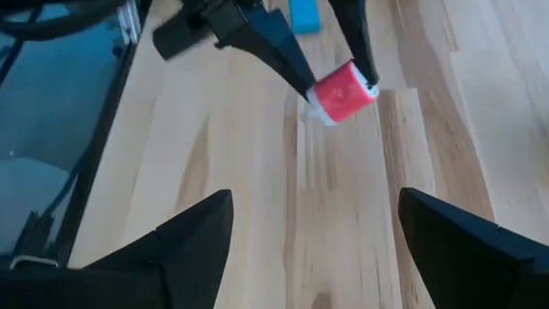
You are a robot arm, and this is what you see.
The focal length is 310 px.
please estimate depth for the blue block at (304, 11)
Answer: Around 40.2 cm.
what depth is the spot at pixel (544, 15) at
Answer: Around 34.5 cm.
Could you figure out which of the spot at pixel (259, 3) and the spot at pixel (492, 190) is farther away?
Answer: The spot at pixel (492, 190).
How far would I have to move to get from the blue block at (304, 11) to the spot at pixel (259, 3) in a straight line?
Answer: Around 23.3 cm.
